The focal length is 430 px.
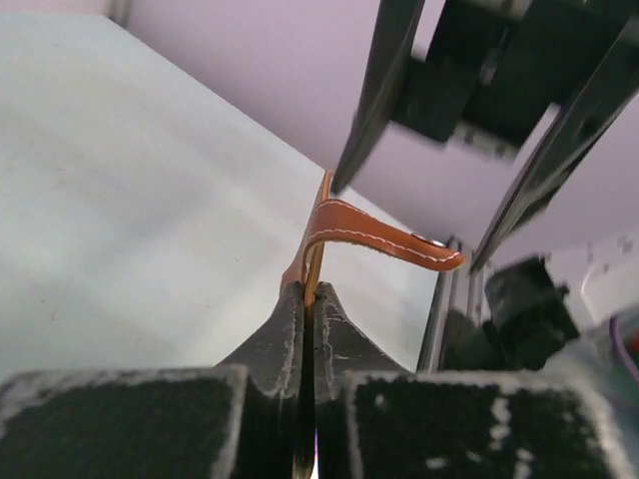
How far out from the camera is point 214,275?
0.416 m

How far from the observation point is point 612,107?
0.615 ft

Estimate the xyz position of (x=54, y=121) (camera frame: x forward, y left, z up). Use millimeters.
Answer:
(464, 291, 130)

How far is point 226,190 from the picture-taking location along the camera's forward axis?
53.1 centimetres

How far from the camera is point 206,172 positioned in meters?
0.538

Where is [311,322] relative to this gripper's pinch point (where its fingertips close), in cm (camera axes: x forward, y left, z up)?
(-4.2, -0.1, -0.3)

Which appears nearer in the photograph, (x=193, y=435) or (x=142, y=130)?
(x=193, y=435)

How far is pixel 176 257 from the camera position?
0.407 m

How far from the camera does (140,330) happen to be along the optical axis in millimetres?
334

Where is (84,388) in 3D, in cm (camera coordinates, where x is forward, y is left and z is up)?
(3.2, 1.8, -1.1)

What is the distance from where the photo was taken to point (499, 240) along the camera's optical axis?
20.5cm

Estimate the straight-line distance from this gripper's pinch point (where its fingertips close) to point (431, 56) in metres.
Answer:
0.161

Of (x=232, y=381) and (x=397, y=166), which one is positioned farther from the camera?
(x=397, y=166)

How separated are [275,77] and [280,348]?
2.348ft

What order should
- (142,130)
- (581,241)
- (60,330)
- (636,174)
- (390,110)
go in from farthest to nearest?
1. (581,241)
2. (636,174)
3. (142,130)
4. (60,330)
5. (390,110)

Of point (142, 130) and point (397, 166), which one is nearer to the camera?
point (142, 130)

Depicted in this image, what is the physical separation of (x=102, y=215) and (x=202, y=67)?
466 mm

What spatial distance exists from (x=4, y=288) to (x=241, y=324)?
0.598 ft

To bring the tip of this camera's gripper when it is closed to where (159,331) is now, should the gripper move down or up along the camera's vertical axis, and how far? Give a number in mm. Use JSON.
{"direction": "down", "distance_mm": 56}

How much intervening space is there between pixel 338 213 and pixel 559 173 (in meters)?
0.135

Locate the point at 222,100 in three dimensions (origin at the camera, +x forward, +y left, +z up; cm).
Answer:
(71.4, 16.3, 23.3)

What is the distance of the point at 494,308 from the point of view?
434 millimetres

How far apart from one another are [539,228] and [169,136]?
22.94 inches

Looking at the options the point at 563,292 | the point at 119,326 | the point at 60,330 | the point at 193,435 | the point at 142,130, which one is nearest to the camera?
the point at 193,435

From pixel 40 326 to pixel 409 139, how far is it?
583mm

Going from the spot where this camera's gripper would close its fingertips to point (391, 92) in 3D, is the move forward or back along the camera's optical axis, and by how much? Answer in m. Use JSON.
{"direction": "forward", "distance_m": 0.081}

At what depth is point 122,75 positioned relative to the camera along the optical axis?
2.000 ft
